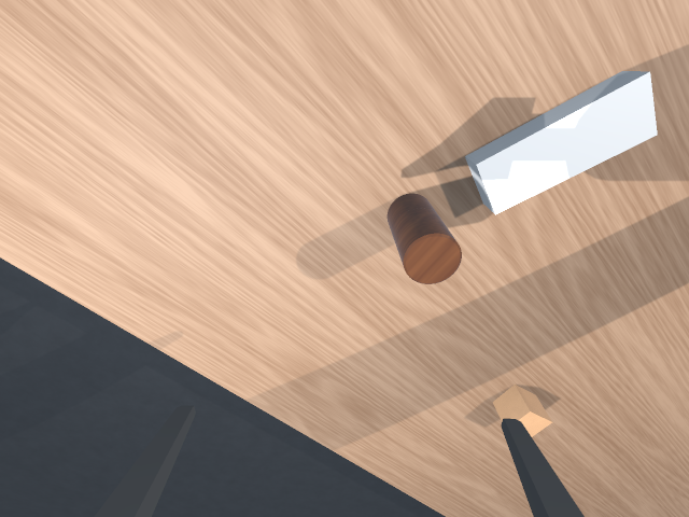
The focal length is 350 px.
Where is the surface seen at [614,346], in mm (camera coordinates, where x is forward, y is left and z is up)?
(340, -264, -86)

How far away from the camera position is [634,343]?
13.34 inches

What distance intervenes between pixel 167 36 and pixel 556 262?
1.059 feet

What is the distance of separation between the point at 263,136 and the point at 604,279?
30.4cm

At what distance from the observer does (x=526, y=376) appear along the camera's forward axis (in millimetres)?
357

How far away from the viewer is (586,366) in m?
0.35

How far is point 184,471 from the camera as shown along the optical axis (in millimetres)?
1627

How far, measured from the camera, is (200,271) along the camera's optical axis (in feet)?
0.93

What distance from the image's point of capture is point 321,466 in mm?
1644

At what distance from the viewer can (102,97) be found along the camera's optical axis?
0.721 feet

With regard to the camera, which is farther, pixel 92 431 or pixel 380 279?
pixel 92 431

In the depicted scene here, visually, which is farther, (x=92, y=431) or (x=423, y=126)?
(x=92, y=431)

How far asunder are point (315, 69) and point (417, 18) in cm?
6.6

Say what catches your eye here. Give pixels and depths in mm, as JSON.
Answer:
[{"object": "cylinder", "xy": [423, 240], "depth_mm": 196}, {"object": "block", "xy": [565, 140], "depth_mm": 220}]

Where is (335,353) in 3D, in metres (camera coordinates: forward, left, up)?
(0.334, 0.009, -0.091)

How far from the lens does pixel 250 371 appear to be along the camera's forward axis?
341mm

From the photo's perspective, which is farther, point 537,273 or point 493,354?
point 493,354

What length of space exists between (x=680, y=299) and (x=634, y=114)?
0.20 m
